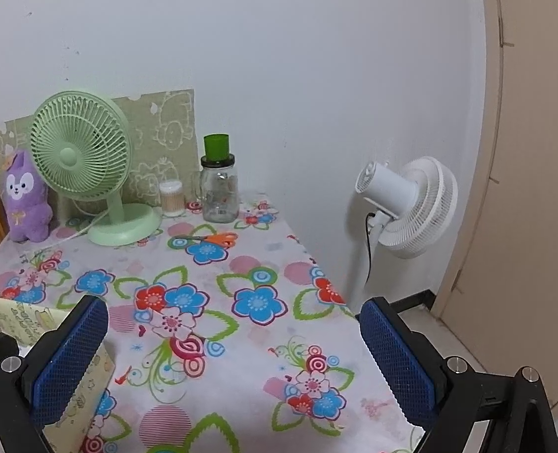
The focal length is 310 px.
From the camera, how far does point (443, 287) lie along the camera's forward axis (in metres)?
1.29

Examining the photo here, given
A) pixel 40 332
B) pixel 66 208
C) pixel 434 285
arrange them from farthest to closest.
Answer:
pixel 434 285 → pixel 66 208 → pixel 40 332

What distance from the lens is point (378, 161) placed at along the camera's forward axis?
0.90m

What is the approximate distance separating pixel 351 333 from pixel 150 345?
0.27 m

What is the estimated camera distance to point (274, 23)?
2.002ft

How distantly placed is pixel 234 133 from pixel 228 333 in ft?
1.62

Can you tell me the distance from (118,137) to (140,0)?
1.169 feet

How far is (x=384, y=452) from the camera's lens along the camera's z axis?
0.24 meters

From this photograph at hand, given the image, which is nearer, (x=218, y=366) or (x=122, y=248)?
(x=218, y=366)

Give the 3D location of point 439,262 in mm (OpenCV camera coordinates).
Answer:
(741, 169, 1253)

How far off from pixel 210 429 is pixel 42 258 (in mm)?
499

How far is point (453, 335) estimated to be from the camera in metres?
1.23

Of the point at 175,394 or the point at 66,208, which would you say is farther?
the point at 66,208

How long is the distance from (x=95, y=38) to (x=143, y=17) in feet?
0.39

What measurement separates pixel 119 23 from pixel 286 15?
1.290 feet

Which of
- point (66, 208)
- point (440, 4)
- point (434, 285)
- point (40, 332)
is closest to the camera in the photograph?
point (40, 332)

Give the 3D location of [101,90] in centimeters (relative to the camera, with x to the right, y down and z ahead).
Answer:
(-39.2, -30.9, 55.2)

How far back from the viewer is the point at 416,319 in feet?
4.42

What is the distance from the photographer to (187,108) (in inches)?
25.46

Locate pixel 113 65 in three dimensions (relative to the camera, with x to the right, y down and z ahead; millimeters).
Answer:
(-357, -360, 536)

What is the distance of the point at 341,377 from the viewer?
330 mm

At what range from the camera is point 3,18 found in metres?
0.35

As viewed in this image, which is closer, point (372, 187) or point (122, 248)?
point (122, 248)
